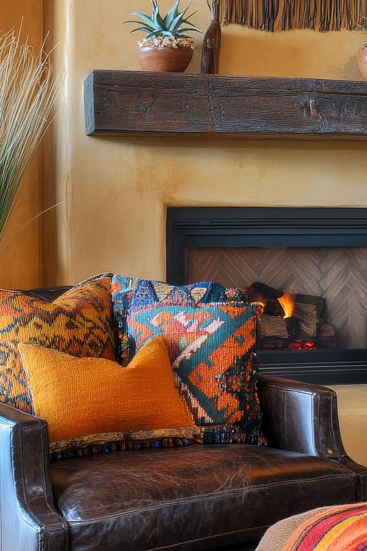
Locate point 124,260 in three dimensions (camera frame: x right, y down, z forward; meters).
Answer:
(-0.23, -0.06, 3.25)

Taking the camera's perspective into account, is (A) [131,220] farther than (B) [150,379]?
Yes

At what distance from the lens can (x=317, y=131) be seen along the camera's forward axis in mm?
3201

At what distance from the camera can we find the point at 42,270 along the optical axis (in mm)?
3629

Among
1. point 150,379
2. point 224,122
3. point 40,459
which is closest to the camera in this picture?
point 40,459

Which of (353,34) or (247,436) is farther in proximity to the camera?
(353,34)

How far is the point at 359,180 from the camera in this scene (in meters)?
3.45

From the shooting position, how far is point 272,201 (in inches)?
133

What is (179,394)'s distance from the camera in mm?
2064

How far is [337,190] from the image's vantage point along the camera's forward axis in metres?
3.44

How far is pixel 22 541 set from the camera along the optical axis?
5.25ft

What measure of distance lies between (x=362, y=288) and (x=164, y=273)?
94 centimetres

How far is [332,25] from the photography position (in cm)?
343

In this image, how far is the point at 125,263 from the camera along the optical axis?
10.7ft

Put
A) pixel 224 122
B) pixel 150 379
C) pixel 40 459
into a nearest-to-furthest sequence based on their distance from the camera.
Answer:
1. pixel 40 459
2. pixel 150 379
3. pixel 224 122

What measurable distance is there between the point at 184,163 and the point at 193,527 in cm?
186

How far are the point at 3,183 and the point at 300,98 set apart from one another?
117 centimetres

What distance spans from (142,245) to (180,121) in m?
0.50

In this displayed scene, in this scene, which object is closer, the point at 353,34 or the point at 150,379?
the point at 150,379

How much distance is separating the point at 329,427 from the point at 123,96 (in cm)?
157

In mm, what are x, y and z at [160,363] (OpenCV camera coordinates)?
(-56, 214, 2028)

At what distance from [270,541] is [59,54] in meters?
2.49

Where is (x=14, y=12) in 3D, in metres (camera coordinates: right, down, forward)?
(-0.73, -1.14, 3.62)
